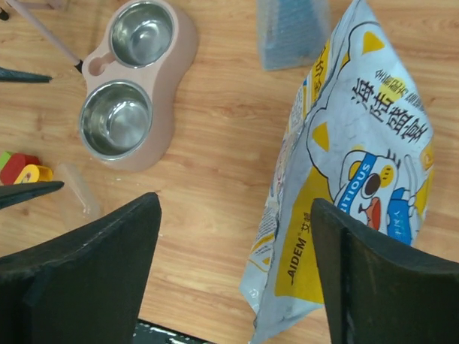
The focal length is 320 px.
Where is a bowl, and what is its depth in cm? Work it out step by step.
Pixel: (143, 28)
Edges: (126, 65), (156, 3)
Size in pixels = √((156 − 126)² + (65 − 3)²) = 69 px
Actual size ≈ 11.7 cm
Depth = focal length × actual size / size in pixels = 320 × 11.7 / 69 = 54.3 cm
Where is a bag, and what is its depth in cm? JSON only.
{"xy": [354, 160], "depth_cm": 28.3}
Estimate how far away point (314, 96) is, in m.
0.309
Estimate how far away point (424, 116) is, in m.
0.314
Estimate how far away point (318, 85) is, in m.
0.299
